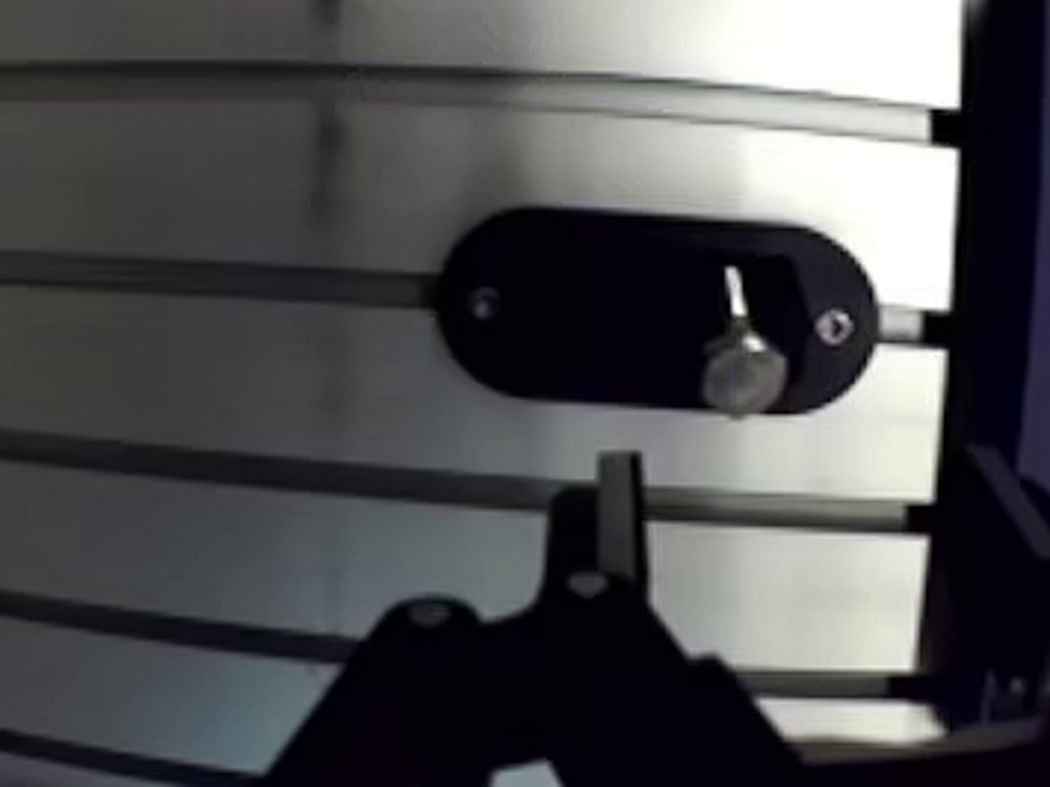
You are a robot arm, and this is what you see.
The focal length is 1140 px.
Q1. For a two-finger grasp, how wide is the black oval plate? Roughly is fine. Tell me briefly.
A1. The physical width of the black oval plate comes out to 4cm.

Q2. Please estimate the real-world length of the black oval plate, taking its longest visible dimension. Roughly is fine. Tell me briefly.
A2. The physical length of the black oval plate comes to roughly 11cm.

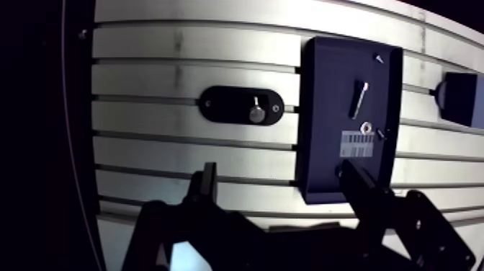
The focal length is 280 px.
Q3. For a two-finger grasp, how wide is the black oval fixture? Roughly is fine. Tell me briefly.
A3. The physical width of the black oval fixture comes out to 4cm.

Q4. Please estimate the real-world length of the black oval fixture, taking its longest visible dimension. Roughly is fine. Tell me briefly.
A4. The physical length of the black oval fixture comes to roughly 11cm.

